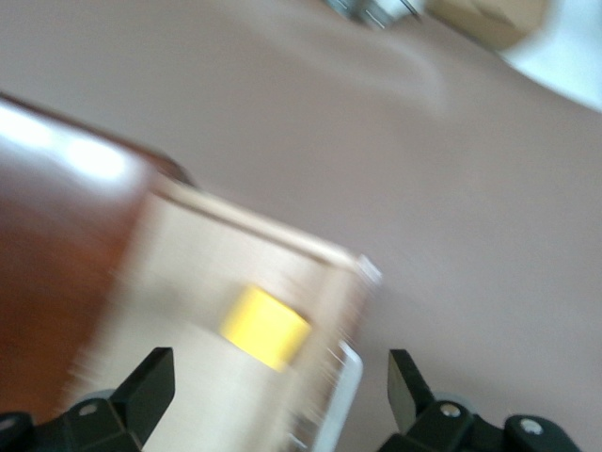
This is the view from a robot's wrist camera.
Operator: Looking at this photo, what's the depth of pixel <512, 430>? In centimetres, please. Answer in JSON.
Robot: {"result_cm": 9.5}
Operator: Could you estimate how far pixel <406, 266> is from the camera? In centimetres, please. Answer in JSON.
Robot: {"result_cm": 50.1}
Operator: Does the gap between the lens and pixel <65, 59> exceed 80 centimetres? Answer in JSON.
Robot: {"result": false}
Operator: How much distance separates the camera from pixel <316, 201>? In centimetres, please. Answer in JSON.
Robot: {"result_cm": 48.6}
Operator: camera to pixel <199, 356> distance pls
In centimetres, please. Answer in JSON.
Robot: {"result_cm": 33.9}
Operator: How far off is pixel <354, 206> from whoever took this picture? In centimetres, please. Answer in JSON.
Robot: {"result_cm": 49.3}
